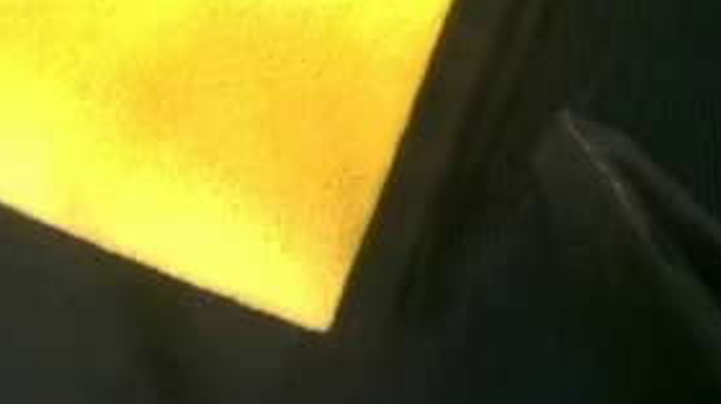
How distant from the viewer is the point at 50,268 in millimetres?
181

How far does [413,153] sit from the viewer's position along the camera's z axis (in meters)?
0.182

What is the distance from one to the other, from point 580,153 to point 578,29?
2.53 inches

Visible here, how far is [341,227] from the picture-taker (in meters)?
0.185

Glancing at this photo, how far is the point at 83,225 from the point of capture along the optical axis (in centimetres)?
17.8

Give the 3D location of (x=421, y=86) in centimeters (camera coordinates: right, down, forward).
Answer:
(1.2, -2.4, 18.1)

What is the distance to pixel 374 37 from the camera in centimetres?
18.0

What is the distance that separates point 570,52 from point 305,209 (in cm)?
6.3

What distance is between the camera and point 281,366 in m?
0.189

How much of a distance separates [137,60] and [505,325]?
0.099 m

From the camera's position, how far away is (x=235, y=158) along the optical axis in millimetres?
181

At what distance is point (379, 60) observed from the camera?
0.592 ft

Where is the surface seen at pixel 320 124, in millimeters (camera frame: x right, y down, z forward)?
(-9, -17, 182)

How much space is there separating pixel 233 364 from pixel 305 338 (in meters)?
0.017

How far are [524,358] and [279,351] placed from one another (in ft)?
0.174

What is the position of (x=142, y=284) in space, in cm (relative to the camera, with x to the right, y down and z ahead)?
(-4.9, 1.9, 18.3)

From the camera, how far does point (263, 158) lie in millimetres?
182

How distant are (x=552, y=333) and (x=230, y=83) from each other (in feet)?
0.289
